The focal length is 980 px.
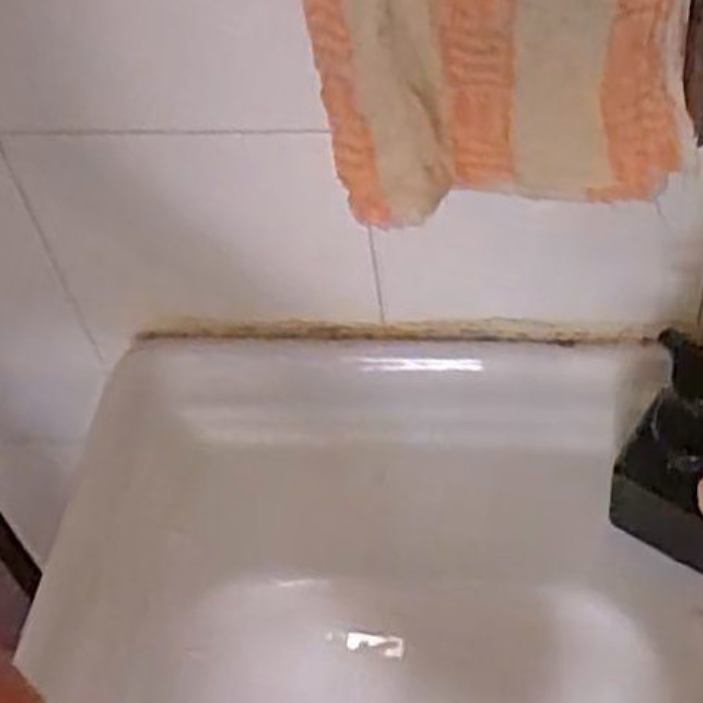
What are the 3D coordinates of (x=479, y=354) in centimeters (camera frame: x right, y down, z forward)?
(8.2, 0.1, 62.3)

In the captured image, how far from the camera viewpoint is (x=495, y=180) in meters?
0.437

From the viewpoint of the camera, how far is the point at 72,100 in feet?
1.739

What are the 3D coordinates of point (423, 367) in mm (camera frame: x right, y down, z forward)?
(47, 9, 622)

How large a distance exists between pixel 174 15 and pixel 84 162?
119mm

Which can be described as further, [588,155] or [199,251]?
[199,251]

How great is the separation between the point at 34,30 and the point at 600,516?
1.373ft

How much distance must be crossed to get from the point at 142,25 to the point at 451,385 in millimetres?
282

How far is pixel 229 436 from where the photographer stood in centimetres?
64.9

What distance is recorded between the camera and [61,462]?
78.4cm

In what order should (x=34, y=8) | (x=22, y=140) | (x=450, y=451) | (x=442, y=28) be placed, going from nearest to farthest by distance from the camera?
(x=442, y=28) → (x=34, y=8) → (x=22, y=140) → (x=450, y=451)

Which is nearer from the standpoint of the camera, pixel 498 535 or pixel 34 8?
pixel 34 8

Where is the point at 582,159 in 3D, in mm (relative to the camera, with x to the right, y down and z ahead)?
(100, -83, 407)

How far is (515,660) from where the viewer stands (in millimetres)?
571

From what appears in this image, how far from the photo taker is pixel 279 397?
640 millimetres

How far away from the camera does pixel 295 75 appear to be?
487 mm

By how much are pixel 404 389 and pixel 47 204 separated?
24.1 centimetres

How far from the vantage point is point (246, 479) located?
0.646 metres

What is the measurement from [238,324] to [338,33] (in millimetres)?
308

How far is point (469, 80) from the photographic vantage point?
391 mm

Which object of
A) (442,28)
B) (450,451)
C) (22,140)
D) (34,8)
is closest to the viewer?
(442,28)

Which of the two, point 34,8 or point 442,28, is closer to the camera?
point 442,28

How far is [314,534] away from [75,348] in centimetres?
20.3
